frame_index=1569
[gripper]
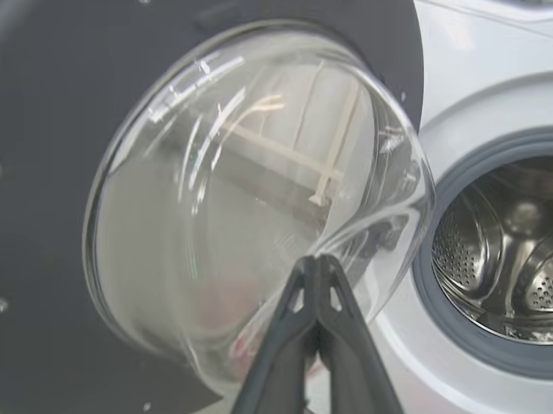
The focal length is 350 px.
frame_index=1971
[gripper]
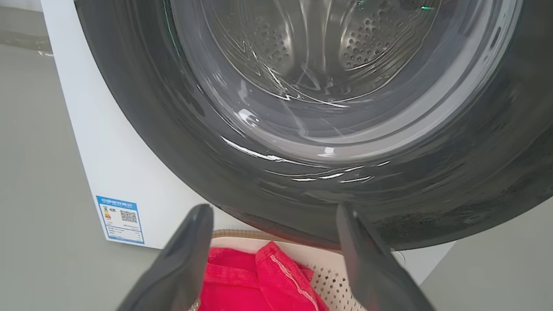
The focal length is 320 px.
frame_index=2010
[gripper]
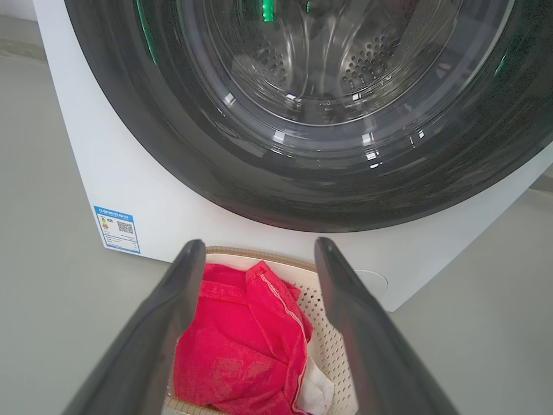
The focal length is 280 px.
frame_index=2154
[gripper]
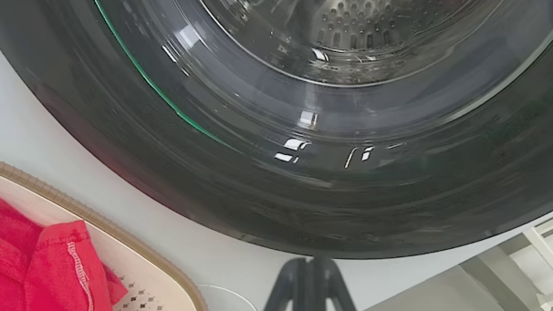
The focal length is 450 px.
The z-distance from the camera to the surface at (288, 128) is 37.2 cm.
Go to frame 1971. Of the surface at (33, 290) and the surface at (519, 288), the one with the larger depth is the surface at (519, 288).
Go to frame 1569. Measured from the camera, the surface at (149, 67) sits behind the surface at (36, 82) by 2.4 cm.
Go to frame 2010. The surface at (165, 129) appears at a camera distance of 30.7 cm.
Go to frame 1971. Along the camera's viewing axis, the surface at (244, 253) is 49.2 cm out.
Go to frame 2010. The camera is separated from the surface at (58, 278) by 49.9 cm.
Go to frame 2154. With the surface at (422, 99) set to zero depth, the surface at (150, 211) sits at 9.6 cm.
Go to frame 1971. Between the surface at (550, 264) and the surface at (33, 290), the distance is 108.5 cm.
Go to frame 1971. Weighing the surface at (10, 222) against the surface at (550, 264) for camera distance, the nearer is the surface at (10, 222).
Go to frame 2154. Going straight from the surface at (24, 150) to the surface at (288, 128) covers 24.7 cm.
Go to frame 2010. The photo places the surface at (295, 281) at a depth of 47.7 cm.
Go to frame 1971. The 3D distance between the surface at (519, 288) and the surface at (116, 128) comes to 83.8 cm.
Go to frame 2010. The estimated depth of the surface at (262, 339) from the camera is 40.3 cm.
